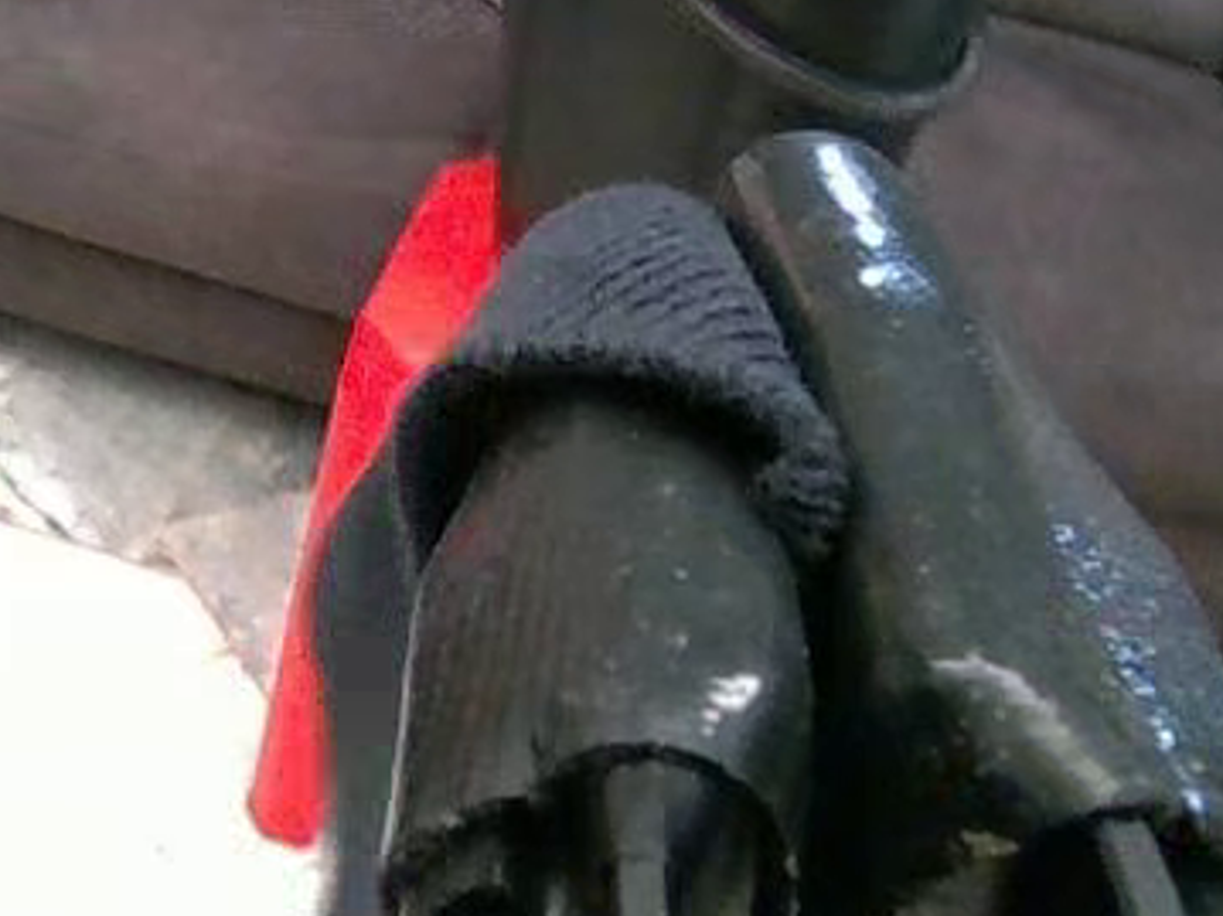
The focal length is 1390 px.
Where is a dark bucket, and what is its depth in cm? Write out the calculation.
Pixel: (679, 35)
Edge pixels: (507, 34), (983, 10)
Size in the image = √((983 - 507)² + (34 - 10)²) = 477 px
Physical size ≈ 26.1 cm
Distance from the camera = focal length × physical size / size in the image = 1390 × 26.1 / 477 = 76.1 cm
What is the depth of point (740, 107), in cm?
71.3
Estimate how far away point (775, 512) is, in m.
0.061
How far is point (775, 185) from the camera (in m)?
0.083
